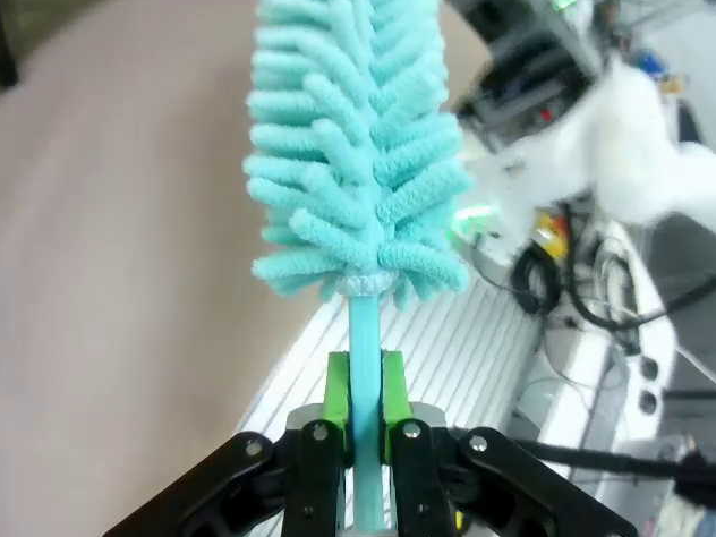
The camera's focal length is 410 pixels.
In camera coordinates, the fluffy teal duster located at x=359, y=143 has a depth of 12.6 centimeters.
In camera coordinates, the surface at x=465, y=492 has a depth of 9.5 centimeters.
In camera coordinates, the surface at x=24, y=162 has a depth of 29.8 centimeters.
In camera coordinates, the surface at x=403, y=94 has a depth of 12.5 centimeters.
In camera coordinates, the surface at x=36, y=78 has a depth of 31.1 centimeters.
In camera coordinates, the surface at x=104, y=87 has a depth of 35.8 centimeters.
